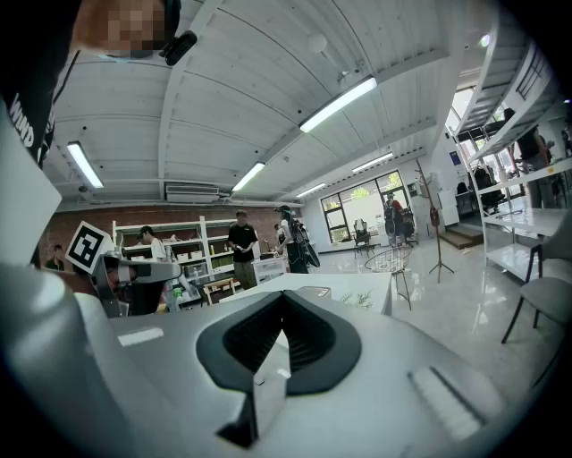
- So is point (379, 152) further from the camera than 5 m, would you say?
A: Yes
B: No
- B
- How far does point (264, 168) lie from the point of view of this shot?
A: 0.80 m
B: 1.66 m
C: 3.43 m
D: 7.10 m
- C
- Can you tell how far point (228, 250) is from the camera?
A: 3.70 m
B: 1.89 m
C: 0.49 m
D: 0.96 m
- A
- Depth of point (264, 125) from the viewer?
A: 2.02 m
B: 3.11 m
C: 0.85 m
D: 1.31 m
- A
